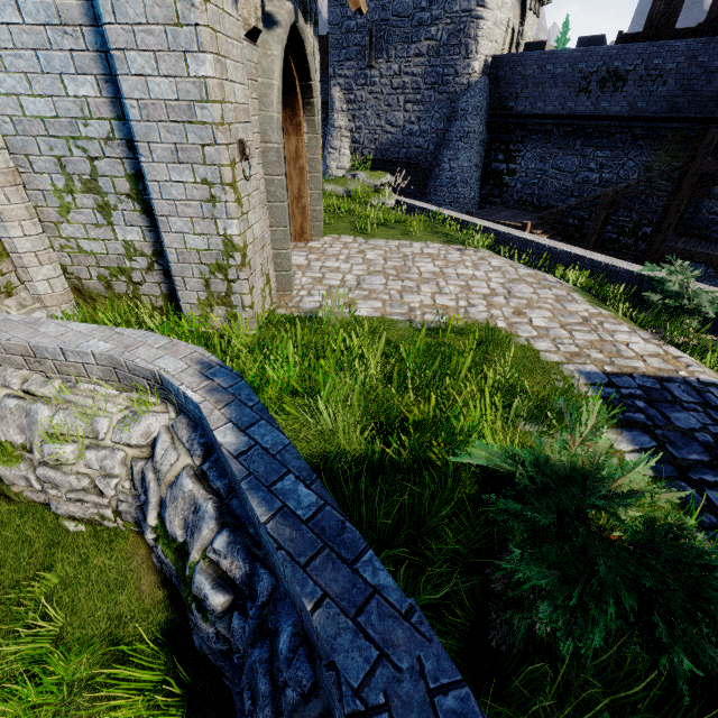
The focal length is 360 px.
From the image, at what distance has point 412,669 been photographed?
5.08 ft

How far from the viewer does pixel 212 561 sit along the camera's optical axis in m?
2.55

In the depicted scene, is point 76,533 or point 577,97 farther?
point 577,97

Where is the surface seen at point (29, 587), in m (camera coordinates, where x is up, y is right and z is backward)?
(-2.44, -3.52, -3.84)

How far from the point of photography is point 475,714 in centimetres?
144

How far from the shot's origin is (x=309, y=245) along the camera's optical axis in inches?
339

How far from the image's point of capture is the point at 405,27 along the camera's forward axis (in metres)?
19.5

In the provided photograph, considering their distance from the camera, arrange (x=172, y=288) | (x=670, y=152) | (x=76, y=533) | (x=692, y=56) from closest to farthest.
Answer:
1. (x=76, y=533)
2. (x=172, y=288)
3. (x=692, y=56)
4. (x=670, y=152)

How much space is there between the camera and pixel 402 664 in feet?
5.12

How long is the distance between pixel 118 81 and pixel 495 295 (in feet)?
19.2

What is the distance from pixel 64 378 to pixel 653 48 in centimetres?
2336

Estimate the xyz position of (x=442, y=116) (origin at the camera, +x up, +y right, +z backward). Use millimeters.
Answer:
(13796, 4747, -20391)

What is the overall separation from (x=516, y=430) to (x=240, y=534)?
8.97 ft

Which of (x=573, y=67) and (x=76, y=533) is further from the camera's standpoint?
(x=573, y=67)

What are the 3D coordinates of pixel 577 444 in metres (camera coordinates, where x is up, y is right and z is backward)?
(-0.49, 1.25, -2.05)

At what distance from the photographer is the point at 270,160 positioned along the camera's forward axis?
16.6ft

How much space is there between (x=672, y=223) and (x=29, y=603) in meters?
20.9

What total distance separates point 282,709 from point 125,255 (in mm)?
5069

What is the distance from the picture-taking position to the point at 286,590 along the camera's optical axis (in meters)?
2.12

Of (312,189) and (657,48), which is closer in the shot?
(312,189)

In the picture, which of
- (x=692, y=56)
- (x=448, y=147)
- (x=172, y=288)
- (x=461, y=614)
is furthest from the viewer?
(x=448, y=147)

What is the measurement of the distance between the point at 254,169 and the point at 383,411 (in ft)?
11.5

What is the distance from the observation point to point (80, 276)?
4.96 metres
